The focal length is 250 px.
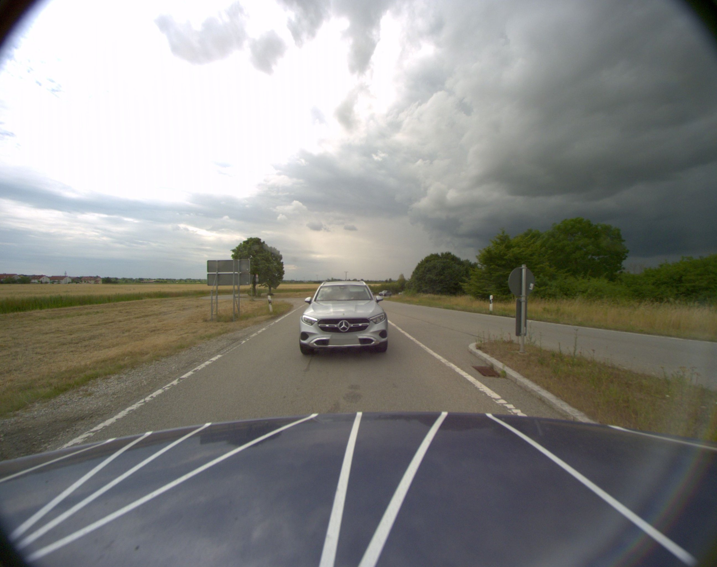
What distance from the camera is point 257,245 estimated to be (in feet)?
117

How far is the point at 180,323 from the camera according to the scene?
11850 millimetres

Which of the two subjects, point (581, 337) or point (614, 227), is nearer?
point (581, 337)

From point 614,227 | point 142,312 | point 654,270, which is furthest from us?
point 614,227

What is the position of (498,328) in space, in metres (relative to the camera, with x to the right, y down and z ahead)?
(5.20, 1.58, 9.43)

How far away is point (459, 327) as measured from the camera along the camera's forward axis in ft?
31.9

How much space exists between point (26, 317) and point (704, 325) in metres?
31.1

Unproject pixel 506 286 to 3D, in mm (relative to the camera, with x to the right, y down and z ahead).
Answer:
(14014, 44, 24016)

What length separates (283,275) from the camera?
41533mm

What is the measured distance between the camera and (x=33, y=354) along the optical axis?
271 inches

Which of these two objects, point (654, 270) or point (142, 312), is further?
point (654, 270)

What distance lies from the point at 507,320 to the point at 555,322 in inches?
71.9

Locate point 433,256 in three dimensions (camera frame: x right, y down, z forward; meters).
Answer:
(14.80, -6.02, 50.49)

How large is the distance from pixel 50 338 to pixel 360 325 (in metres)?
11.4

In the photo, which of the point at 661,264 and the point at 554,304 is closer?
the point at 554,304

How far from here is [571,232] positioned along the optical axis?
2315 cm

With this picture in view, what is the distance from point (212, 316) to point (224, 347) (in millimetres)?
8504

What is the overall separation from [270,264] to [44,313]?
22.5 metres

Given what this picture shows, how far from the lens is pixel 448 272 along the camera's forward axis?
125 feet

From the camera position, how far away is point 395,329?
359 inches

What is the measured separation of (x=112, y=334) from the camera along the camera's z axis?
951cm

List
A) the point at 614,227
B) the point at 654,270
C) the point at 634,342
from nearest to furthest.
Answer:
the point at 634,342 < the point at 654,270 < the point at 614,227

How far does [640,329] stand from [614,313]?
2.00m
